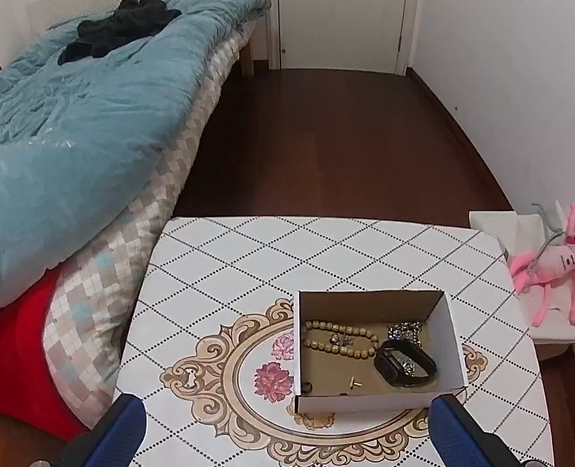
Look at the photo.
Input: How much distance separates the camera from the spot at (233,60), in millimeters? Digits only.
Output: 1236
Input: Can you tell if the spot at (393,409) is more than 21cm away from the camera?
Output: yes
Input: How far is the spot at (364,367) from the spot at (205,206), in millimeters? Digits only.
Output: 962
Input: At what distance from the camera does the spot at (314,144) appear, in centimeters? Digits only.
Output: 148.5
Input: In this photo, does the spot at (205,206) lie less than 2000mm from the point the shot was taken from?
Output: yes
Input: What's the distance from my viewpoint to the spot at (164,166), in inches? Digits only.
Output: 25.4
